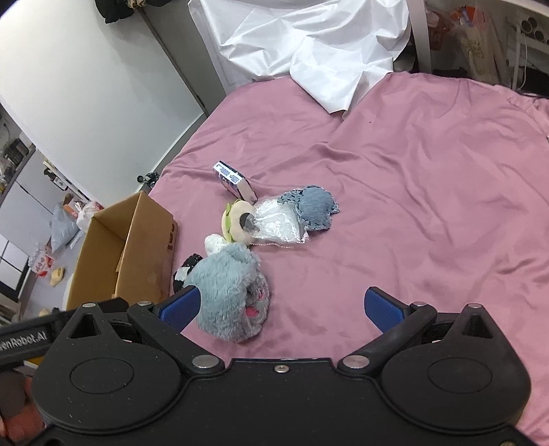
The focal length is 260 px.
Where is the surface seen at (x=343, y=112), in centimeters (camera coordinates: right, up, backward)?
(10.7, 19.8, -40.3)

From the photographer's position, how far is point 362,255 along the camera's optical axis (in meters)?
0.255

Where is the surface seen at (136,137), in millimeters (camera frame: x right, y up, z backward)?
(-828, 514, -1234)

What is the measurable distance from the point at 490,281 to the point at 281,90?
52.8 centimetres

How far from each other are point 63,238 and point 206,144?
184.3 cm

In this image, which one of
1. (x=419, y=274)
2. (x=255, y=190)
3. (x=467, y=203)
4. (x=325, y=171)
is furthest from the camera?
(x=255, y=190)

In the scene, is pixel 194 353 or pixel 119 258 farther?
pixel 119 258

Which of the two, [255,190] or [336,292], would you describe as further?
[255,190]

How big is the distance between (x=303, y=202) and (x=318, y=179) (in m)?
0.071

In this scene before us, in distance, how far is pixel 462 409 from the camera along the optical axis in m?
0.032

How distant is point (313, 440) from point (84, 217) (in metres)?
1.499

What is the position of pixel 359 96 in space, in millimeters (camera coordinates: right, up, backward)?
(135, 227, -393)

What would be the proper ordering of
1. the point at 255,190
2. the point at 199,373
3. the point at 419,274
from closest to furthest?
the point at 199,373, the point at 419,274, the point at 255,190

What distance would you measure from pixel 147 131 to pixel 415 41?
4.588ft

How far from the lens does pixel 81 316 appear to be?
66mm

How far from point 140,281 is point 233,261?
0.469 feet

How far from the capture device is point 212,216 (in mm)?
388

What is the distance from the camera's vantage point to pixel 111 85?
0.998m

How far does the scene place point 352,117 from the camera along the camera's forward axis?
1.229 ft

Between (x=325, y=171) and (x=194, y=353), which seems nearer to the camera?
(x=194, y=353)

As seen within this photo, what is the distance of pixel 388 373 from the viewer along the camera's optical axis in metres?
0.050

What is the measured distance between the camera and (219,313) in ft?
0.716

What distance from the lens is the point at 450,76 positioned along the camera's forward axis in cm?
65.2
